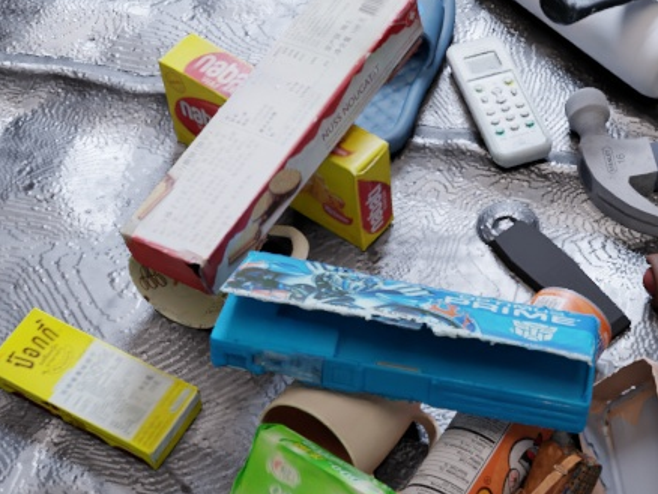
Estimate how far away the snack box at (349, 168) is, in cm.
106.4
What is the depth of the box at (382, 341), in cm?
89.0
